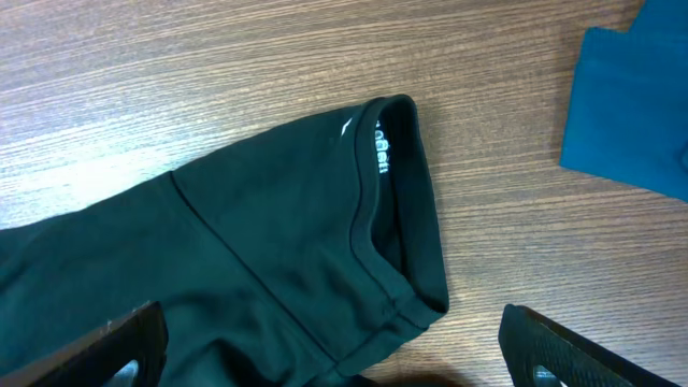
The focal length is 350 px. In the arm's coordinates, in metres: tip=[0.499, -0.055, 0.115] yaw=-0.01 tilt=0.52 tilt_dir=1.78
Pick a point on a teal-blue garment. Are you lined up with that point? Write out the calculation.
Teal-blue garment: at (625, 146)
Going straight down, the gripper lands at: (364, 266)
Gap right in the image ≈ 0.144 m
Gap up in the image ≈ 0.069 m
Image right, in the arm's axes = (cos(yaw), sin(yaw)) = (cos(-0.01), sin(-0.01)) = (1.000, -0.010)
Image up, in the arm's axes = (-sin(yaw), cos(yaw)) = (0.010, 1.000)
Move = gap right × image right + gap up × image up = 0.144 × (1.000, -0.010) + 0.069 × (0.010, 1.000) = (0.145, 0.068) m
New position = tip + move = (0.499, -0.055) + (0.145, 0.068) = (0.644, 0.013) m
Length of the move = √(0.145² + 0.068²) = 0.160 m
Lined up (within 0.02 m)? 0.160 ≥ 0.02, so no
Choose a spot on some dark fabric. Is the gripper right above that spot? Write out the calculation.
Dark fabric: at (242, 240)
Going straight down, the gripper lands at: (364, 266)
Gap right in the image ≈ -0.078 m
Gap up in the image ≈ 0.014 m
Image right, in the arm's axes = (cos(yaw), sin(yaw)) = (cos(-0.01), sin(-0.01)) = (1.000, -0.010)
Image up, in the arm's axes = (-sin(yaw), cos(yaw)) = (0.010, 1.000)
Move = gap right × image right + gap up × image up = -0.078 × (1.000, -0.010) + 0.014 × (0.010, 1.000) = (-0.078, 0.015) m
New position = tip + move = (0.499, -0.055) + (-0.078, 0.015) = (0.421, -0.040) m
Length of the move = √((-0.078)² + 0.015²) = 0.079 m
Lined up (within 0.02 m)? 0.079 ≥ 0.02, so no
